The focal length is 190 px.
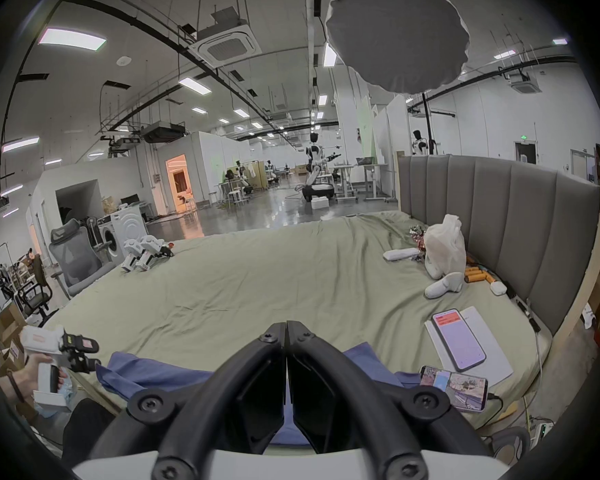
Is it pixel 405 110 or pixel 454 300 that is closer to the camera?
pixel 454 300

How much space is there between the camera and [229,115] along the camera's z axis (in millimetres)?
6886

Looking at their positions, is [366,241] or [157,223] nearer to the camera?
[366,241]

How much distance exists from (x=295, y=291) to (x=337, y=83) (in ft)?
22.621

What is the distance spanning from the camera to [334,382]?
0.061m

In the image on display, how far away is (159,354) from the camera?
13.78 inches

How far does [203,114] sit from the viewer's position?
6.666 meters

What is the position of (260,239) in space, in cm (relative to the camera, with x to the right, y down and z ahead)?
(-21.6, -0.4, 105.4)

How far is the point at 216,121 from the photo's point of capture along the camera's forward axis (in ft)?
22.676

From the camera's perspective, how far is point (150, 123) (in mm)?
5452

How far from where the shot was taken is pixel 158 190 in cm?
656.7

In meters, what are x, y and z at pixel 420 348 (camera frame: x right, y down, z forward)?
(0.249, 0.220, 0.310)

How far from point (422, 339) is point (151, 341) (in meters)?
0.679

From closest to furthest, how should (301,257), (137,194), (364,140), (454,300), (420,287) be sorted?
(454,300) < (420,287) < (301,257) < (364,140) < (137,194)

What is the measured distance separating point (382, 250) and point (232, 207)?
540.8 cm

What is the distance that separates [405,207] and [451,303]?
0.796 meters

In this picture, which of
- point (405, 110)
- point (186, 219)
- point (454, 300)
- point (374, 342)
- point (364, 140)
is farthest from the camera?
point (186, 219)

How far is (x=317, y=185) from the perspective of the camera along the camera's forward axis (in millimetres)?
4217

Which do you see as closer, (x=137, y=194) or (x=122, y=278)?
(x=122, y=278)

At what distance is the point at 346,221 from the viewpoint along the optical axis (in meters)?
1.126

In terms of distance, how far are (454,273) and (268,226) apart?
9.636ft

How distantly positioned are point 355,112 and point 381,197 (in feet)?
11.194

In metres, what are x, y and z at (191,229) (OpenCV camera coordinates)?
(-2.471, -0.243, 3.990)
